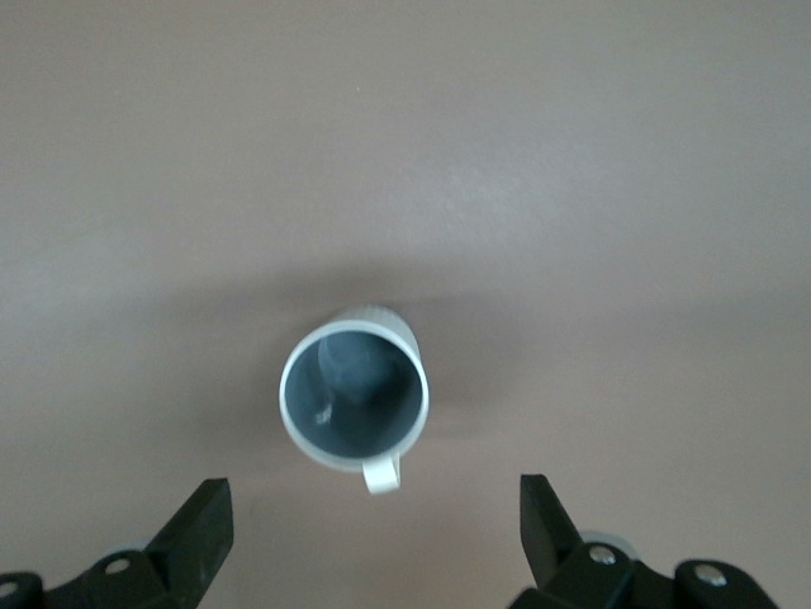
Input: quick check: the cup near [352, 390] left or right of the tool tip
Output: left
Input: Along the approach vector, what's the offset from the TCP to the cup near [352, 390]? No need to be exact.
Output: ~194 millimetres
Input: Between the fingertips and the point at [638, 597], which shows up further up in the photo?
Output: the fingertips
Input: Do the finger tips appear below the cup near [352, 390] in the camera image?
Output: yes
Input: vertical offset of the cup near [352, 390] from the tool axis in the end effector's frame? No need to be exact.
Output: 24 millimetres down
